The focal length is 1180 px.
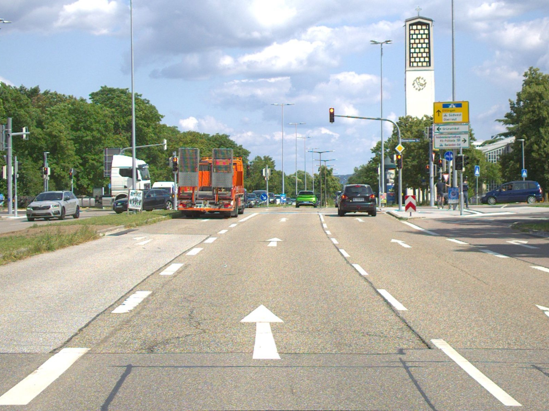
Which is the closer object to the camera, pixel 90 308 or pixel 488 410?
pixel 488 410

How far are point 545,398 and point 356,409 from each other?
1.52 m

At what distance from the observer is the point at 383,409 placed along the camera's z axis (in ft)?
26.7

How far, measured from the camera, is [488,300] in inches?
639

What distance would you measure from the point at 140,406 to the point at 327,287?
10.1 metres

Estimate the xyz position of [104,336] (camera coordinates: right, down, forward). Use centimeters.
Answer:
(-176, 135, 1216)

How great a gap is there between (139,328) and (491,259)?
14.8 meters

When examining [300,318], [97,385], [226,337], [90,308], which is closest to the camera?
[97,385]

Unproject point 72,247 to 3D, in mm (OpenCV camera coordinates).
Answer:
(-4899, 1018, 28584)

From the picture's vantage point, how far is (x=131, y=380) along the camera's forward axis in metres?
9.22

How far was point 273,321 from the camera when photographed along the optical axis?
1361 cm

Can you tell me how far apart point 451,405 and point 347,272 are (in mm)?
12958

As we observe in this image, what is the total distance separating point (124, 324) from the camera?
13.3 metres

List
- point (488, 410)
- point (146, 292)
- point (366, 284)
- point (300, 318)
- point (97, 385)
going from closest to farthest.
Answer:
point (488, 410), point (97, 385), point (300, 318), point (146, 292), point (366, 284)

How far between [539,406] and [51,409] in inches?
134

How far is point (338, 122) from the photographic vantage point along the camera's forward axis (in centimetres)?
6758

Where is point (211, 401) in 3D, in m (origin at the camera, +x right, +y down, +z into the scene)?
(-0.45, 1.41, 8.51)

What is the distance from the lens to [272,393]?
8780 mm

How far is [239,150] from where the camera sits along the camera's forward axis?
52913mm

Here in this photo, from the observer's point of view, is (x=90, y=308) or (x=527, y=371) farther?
(x=90, y=308)

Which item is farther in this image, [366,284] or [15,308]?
[366,284]

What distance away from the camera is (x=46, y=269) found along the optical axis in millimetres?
21345

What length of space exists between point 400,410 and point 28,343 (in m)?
4.73
